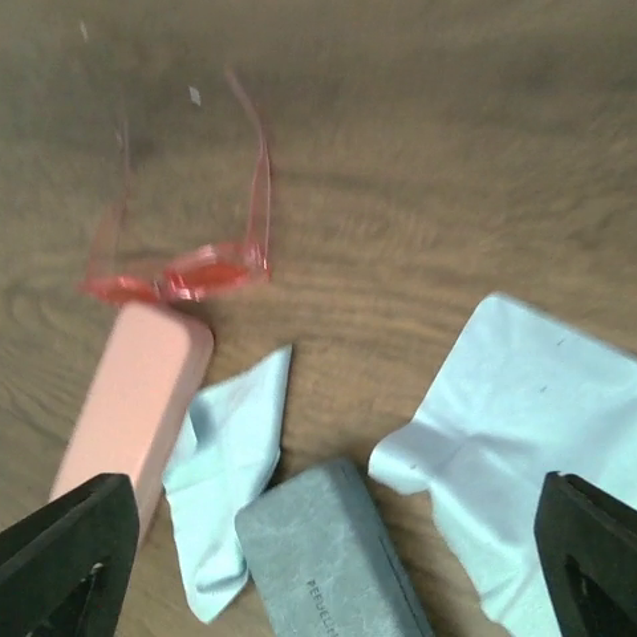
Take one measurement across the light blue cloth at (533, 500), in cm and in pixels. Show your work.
Physical span ≈ 13.0 cm
Edge pixels: (474, 583), (636, 359)
Span in the image = √((636 − 474)² + (583 − 359)²) = 276 px
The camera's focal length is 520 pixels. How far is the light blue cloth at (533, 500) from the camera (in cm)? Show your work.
Distance from the camera = focal length × physical span / span in the image = 520 × 13.0 / 276 = 24.5 cm
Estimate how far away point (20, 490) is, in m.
0.415
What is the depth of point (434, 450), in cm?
25.8
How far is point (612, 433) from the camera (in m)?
0.230
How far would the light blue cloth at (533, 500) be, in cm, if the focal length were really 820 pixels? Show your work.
Distance from the camera = focal length × physical span / span in the image = 820 × 13.0 / 276 = 38.6 cm
